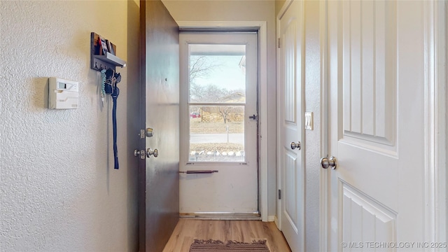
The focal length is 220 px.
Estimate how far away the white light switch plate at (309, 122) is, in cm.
139.6
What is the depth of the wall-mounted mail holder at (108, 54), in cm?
113.7
